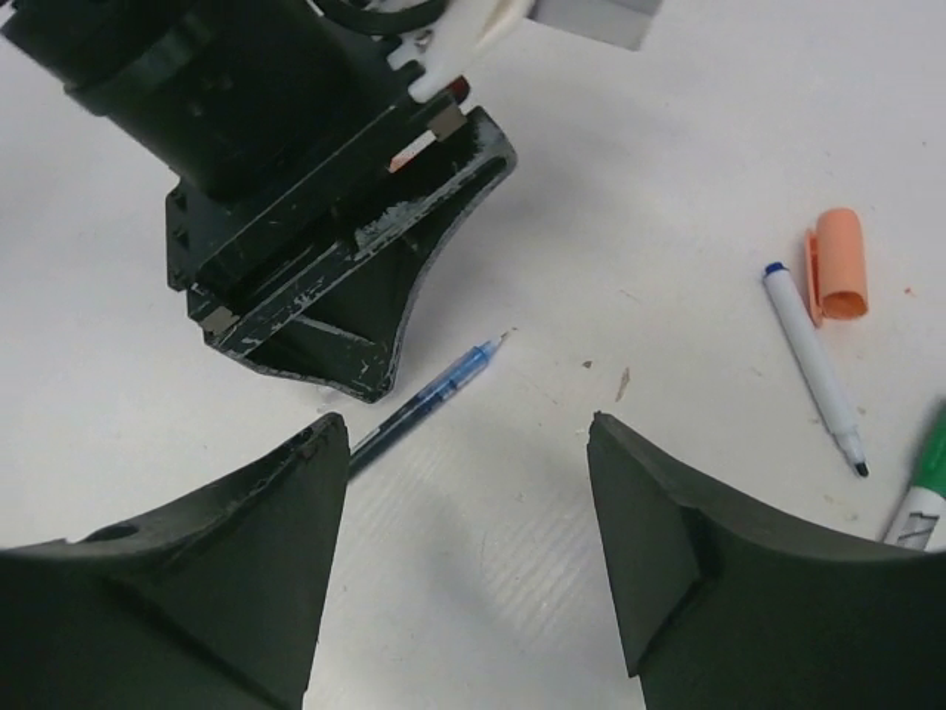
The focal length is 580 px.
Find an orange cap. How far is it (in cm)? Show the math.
Position in the image: (835, 243)
Endpoints: (832, 210), (839, 318)
Apparent size = sqrt((839 - 832)^2 + (318 - 210)^2) = 108 px
Physical size ≈ 4.2 cm
Depth = focal length * physical size / apparent size = 580 * 4.2 / 108 = 22.6 cm
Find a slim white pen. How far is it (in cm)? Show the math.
Position in the image: (835, 410)
Endpoints: (768, 265), (866, 476)
Apparent size = sqrt((866 - 768)^2 + (476 - 265)^2) = 233 px
Physical size ≈ 8.7 cm
Depth = focal length * physical size / apparent size = 580 * 8.7 / 233 = 21.7 cm
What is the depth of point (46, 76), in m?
0.405
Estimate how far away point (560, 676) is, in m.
0.193
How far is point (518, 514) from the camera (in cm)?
21.8
